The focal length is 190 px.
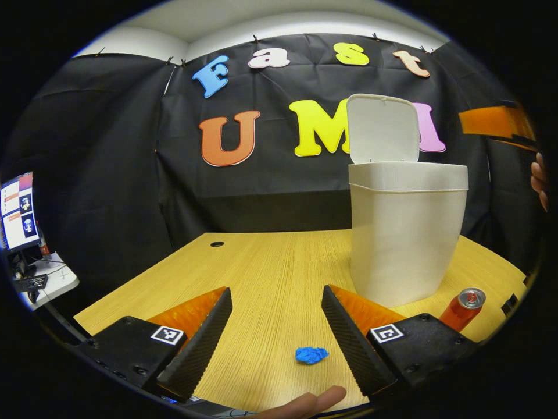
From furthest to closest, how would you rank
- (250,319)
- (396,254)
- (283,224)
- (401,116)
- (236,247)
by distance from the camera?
(283,224) > (236,247) > (401,116) > (250,319) > (396,254)

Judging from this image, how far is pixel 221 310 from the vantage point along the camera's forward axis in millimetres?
107

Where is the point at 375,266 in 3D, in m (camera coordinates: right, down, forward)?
(0.141, 0.094, 0.234)

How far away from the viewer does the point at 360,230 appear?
29.9cm

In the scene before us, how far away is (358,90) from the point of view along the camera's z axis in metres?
0.630

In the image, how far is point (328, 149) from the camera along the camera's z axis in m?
0.677

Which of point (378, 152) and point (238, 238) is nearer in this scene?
point (378, 152)

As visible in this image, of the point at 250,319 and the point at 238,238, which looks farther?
the point at 238,238

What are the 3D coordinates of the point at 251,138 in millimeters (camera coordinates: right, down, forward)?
(-118, -346, 743)

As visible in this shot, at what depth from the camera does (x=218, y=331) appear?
0.095 m

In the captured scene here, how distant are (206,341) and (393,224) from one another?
0.791ft

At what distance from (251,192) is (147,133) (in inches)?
25.66

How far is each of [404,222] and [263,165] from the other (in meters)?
0.616

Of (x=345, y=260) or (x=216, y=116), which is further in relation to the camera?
(x=216, y=116)

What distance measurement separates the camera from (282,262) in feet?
1.511

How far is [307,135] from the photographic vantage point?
0.681 m

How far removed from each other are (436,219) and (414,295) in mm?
157

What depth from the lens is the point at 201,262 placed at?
474mm

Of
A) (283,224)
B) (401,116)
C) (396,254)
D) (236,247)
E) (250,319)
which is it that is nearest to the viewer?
(396,254)

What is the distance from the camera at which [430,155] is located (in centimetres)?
57.2

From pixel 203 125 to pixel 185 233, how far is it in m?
0.605

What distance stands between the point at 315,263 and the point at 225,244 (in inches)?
12.50

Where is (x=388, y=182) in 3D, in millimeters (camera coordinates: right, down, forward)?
(134, -39, 198)
